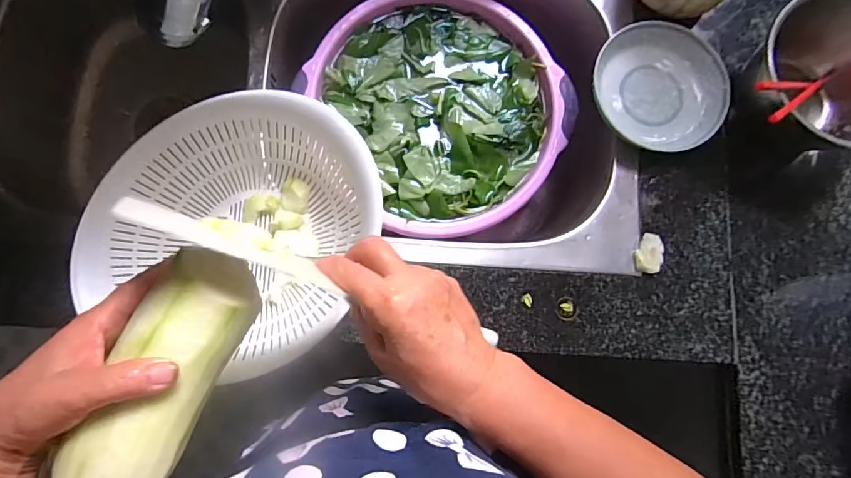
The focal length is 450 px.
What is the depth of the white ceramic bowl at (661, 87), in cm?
52.1
